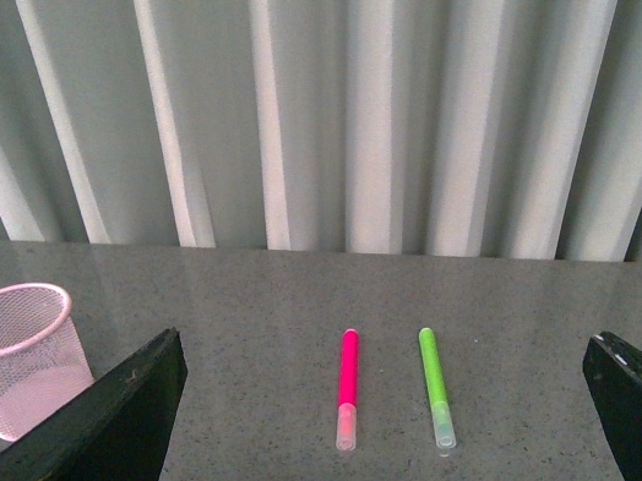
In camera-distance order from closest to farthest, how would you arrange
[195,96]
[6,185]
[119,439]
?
1. [119,439]
2. [195,96]
3. [6,185]

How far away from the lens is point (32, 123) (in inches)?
25.34

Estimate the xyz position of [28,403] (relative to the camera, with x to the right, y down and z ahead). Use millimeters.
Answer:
(-223, 125, 378)

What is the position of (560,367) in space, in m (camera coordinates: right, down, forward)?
(0.232, 0.123, 0.463)

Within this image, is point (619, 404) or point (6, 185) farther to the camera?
point (6, 185)

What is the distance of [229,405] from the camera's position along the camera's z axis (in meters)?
0.434

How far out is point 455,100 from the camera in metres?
0.555

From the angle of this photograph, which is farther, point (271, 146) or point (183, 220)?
point (183, 220)

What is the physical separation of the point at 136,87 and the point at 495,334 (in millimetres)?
521

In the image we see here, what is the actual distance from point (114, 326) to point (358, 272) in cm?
29.1

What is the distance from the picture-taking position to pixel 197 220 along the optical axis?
26.05 inches

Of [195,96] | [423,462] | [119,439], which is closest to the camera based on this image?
[119,439]

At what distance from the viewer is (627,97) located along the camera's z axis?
52.8cm

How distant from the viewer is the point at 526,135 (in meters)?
0.588

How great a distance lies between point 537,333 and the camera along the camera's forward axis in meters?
0.509

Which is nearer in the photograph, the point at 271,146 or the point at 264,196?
the point at 271,146

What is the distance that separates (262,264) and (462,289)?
25.5 centimetres

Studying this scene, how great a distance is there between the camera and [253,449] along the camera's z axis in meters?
0.394

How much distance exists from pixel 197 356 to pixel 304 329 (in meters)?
0.112

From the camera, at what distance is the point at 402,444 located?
0.393m

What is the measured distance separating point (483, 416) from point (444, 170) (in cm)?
30.3

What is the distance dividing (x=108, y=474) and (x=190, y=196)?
585 millimetres

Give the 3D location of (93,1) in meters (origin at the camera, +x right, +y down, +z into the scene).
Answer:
(-0.253, -0.266, 0.544)
